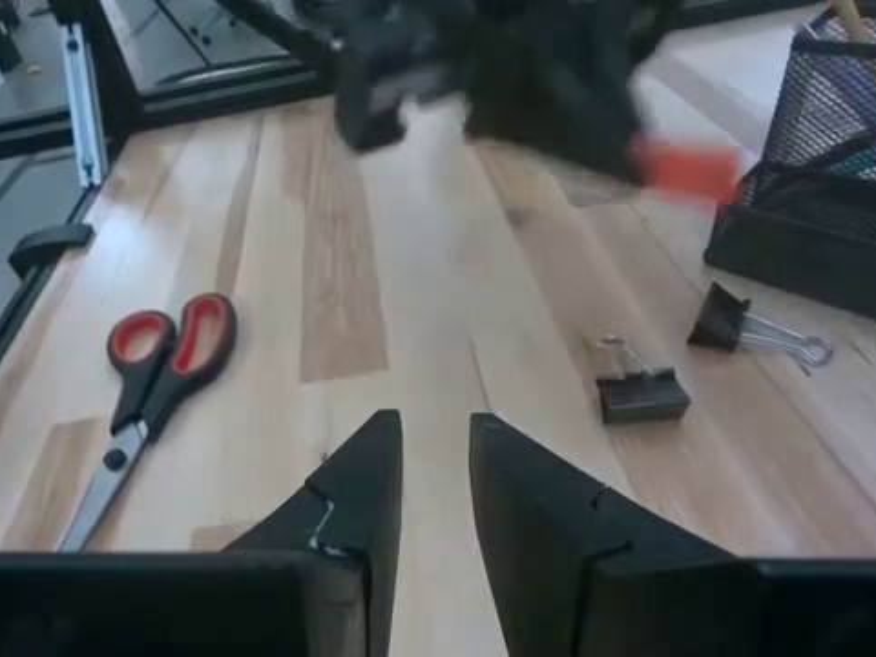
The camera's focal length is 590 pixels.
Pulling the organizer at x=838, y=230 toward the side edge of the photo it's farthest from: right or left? left
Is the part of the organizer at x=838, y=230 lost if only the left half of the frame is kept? yes
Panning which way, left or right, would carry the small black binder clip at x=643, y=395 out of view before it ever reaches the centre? left
